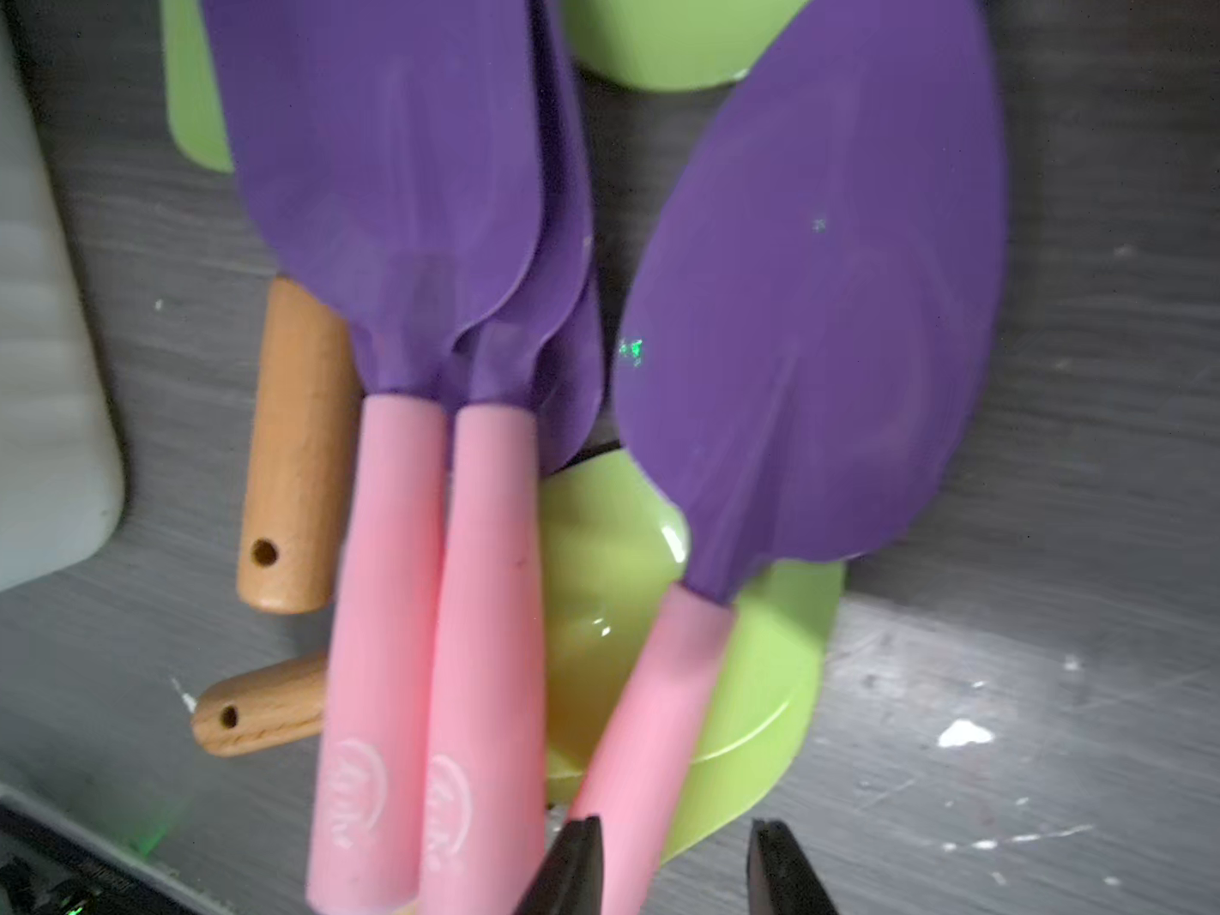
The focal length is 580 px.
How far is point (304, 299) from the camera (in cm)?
13.7
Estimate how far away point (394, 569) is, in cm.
12.1
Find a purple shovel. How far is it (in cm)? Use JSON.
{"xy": [810, 312], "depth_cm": 10.5}
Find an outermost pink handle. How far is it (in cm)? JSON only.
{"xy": [369, 773], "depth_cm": 11.7}
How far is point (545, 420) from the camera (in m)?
0.131
